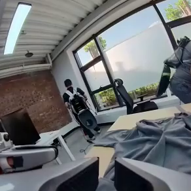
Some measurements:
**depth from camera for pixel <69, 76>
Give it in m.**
3.12 meters.

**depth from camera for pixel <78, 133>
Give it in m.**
3.07 meters.

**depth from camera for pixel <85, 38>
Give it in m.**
2.67 meters.

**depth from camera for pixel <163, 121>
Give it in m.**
0.48 meters.

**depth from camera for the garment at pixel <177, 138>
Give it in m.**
0.28 meters.

